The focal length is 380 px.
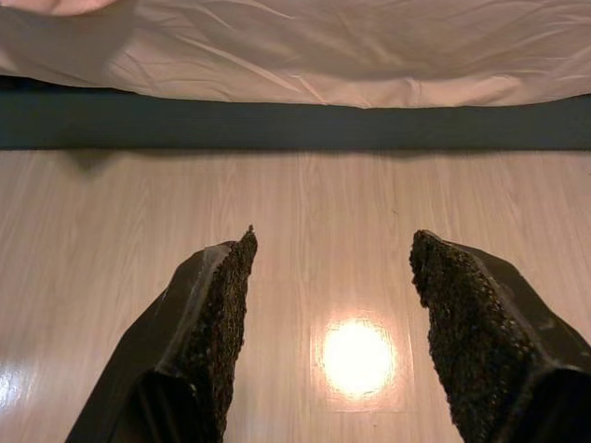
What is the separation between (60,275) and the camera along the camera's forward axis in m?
0.702

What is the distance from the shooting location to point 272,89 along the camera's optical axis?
0.587m

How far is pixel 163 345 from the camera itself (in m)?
0.062

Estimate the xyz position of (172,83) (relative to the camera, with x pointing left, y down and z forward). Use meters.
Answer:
(0.188, -0.211, 0.570)

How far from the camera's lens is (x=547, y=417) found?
2.36 inches

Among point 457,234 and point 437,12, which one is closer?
point 437,12

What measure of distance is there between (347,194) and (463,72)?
0.305 metres

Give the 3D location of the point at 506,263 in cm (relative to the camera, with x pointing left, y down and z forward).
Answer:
(-4.4, 0.9, 7.9)

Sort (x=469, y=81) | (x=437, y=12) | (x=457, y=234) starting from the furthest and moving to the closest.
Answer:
(x=457, y=234), (x=469, y=81), (x=437, y=12)

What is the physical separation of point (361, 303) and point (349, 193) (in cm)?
22.4

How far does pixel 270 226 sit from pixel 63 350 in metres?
0.421

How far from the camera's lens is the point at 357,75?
22.44 inches

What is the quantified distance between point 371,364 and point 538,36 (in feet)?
1.799

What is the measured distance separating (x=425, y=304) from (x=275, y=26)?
48.3cm

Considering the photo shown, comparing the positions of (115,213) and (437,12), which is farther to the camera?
(115,213)

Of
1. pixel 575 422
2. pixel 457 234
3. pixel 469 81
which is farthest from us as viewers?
pixel 457 234

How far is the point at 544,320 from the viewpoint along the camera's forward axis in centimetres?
6.4

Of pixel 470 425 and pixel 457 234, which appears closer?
pixel 470 425

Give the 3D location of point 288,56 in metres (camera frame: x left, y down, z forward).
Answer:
(0.010, -0.237, 0.535)

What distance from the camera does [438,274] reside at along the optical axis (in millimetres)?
91

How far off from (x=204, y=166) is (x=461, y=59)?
0.516 m

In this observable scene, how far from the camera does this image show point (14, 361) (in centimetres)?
64.4

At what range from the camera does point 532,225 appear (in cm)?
74.8
